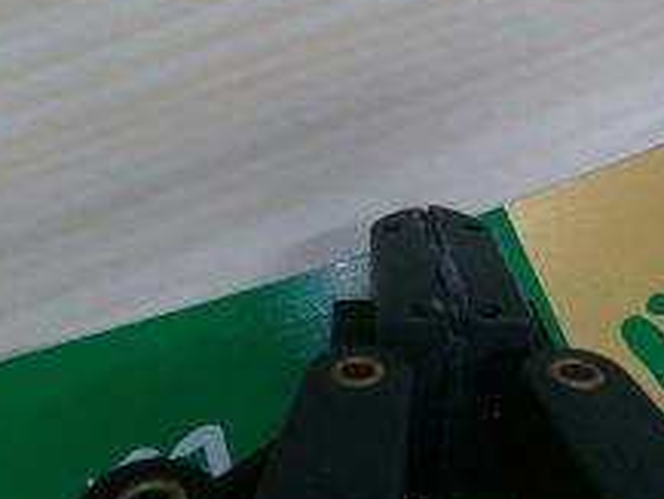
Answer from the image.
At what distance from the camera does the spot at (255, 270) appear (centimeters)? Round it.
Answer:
12 cm
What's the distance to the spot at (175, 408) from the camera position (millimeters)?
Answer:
95 mm
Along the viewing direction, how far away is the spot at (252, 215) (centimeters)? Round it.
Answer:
12 cm
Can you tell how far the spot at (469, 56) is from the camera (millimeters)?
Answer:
130 mm
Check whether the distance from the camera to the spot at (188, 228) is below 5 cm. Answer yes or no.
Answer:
no
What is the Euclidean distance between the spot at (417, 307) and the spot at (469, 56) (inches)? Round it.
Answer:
3 in
